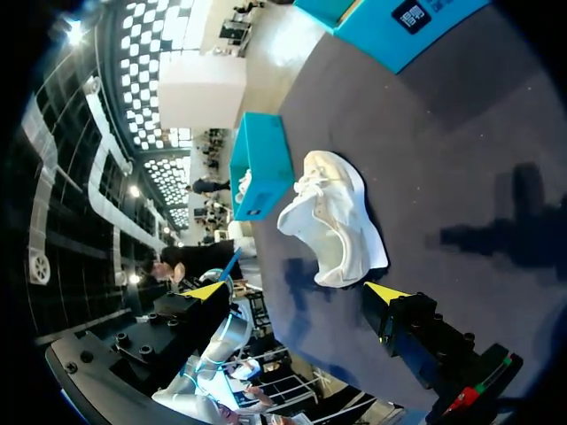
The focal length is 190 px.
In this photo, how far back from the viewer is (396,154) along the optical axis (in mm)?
259

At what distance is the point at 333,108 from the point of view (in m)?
0.379

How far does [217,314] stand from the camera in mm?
91

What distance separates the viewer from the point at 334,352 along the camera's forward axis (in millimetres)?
423

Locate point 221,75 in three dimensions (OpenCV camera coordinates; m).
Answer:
(-2.214, -4.202, 4.003)

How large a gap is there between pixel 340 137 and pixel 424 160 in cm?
20.3

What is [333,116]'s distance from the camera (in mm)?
383

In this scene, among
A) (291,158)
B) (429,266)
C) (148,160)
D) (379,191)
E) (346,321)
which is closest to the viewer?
(429,266)

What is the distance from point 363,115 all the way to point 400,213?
0.655 feet

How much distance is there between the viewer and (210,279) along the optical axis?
35.4 centimetres

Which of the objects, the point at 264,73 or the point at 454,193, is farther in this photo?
the point at 264,73

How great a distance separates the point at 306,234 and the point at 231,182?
0.647m

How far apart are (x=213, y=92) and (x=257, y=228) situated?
5324 mm

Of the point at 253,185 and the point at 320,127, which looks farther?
the point at 253,185

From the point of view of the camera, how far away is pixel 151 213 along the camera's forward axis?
622.1cm

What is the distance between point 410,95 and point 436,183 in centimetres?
14.9

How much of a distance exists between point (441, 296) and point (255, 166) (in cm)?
53.4

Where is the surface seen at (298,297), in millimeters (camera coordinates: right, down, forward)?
(8, 279, 607)

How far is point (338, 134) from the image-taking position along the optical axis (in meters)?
0.375

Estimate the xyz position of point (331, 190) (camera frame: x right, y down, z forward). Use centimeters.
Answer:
(6.3, -4.7, 32.0)

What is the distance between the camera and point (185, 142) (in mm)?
6232

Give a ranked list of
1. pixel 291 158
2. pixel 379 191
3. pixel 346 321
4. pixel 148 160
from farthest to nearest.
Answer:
pixel 148 160 → pixel 291 158 → pixel 346 321 → pixel 379 191

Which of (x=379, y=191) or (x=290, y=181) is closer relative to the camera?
(x=379, y=191)
